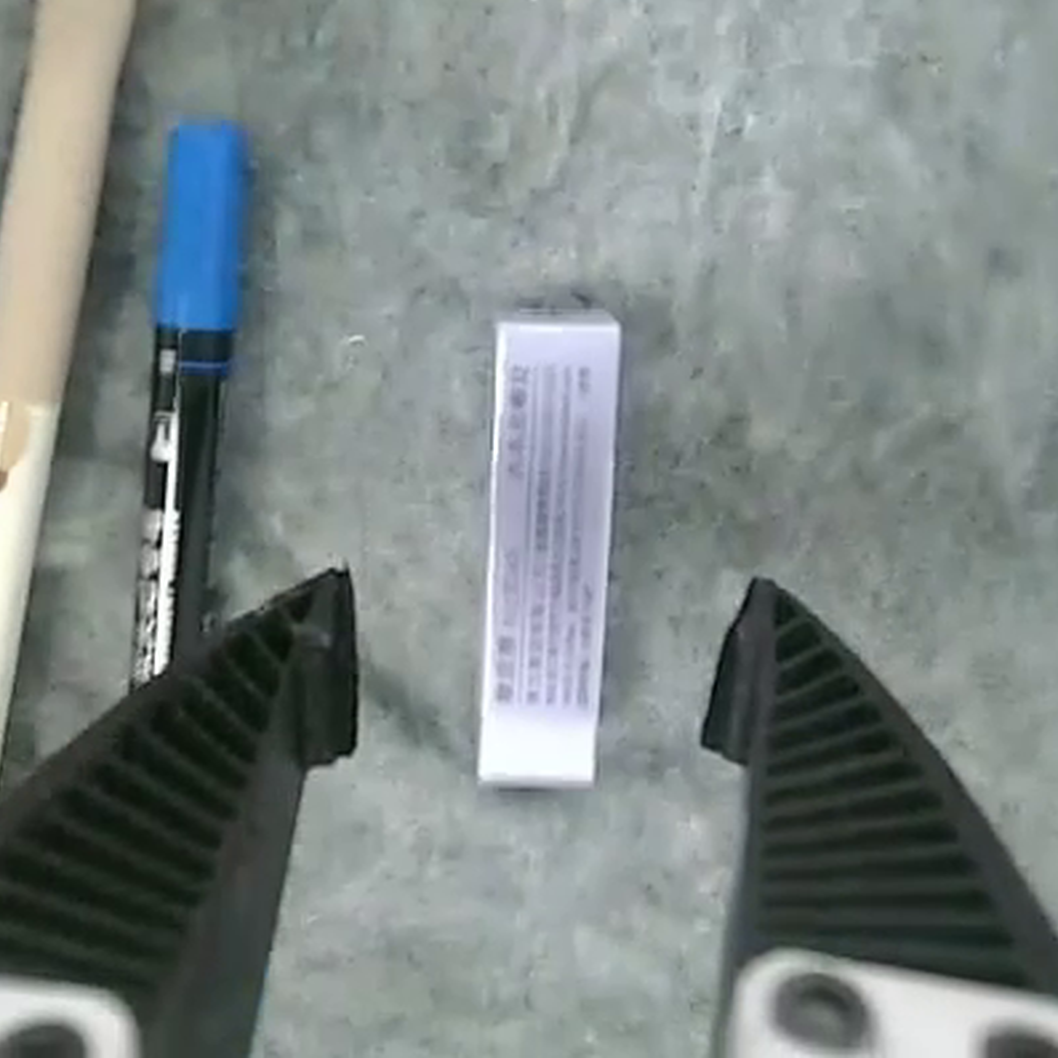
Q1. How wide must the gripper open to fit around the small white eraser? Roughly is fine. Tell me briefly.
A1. About 15 millimetres.

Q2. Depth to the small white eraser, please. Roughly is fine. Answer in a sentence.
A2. The depth is 153 millimetres.

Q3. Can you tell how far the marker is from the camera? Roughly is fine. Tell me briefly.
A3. Roughly 155 millimetres.

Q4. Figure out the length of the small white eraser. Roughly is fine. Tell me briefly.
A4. 62 millimetres.

